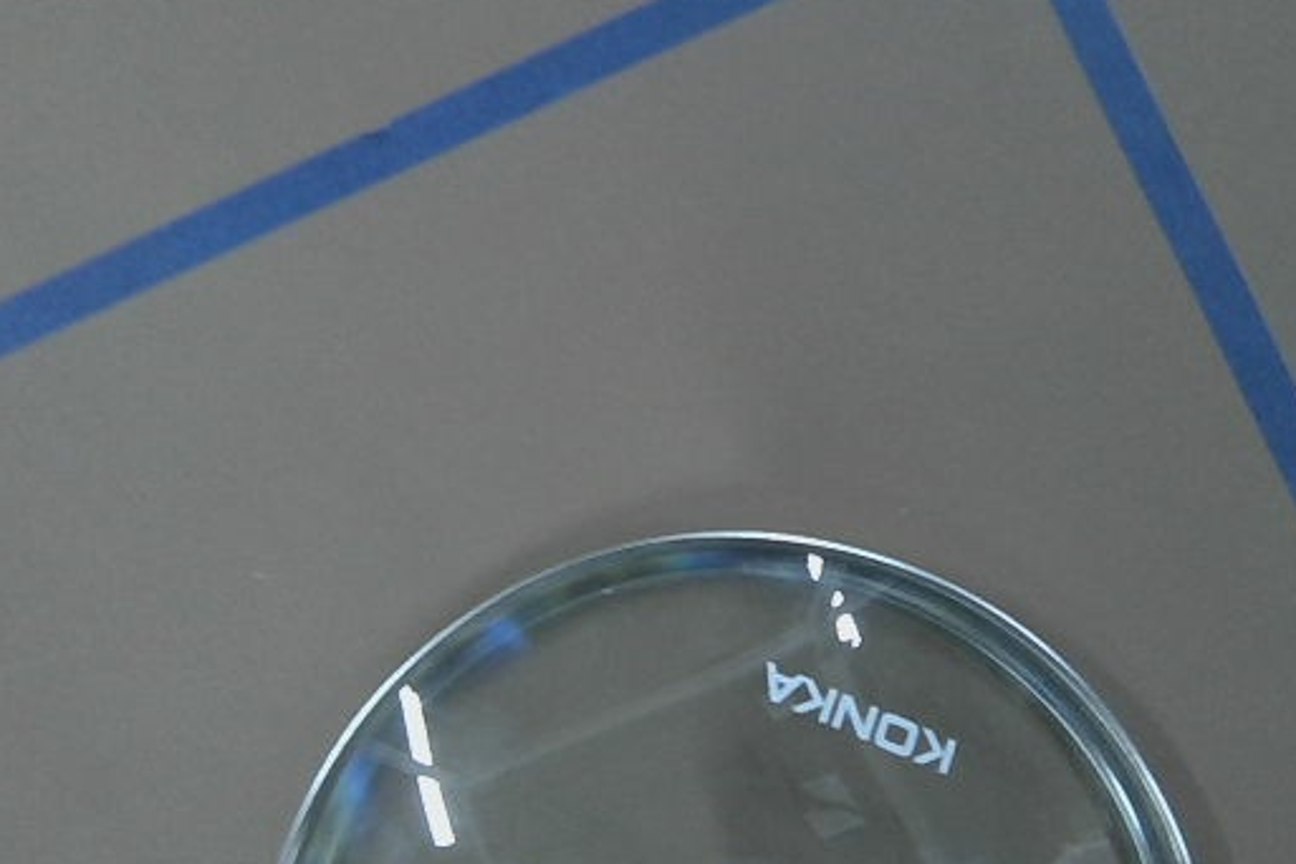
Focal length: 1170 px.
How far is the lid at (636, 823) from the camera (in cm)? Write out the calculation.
Actual size ≈ 16.9 cm
Opposite edges: (296, 823), (1173, 823)
Size in pixels = 1173 − 296 = 877 px
Distance from the camera = focal length × actual size ÷ size in pixels = 1170 × 16.9 ÷ 877 = 22.5 cm
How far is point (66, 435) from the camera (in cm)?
22.9
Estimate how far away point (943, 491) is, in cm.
23.0
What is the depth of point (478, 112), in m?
0.23
